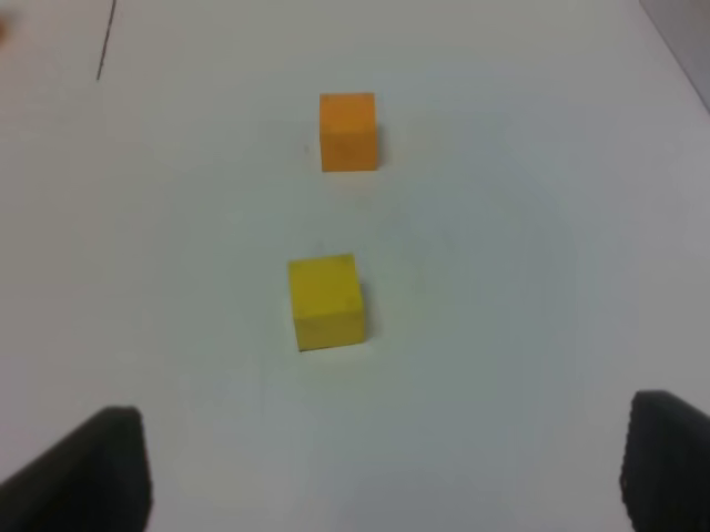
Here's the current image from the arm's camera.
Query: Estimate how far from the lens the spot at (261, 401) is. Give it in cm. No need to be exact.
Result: The camera is 39 cm from the spot at (261, 401).
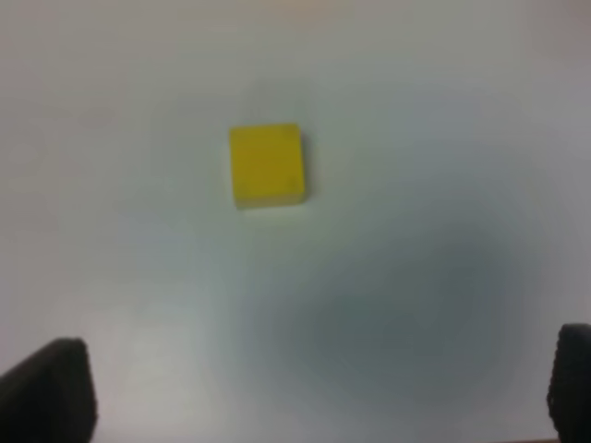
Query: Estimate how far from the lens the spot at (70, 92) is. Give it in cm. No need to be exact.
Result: The camera is 35 cm from the spot at (70, 92).
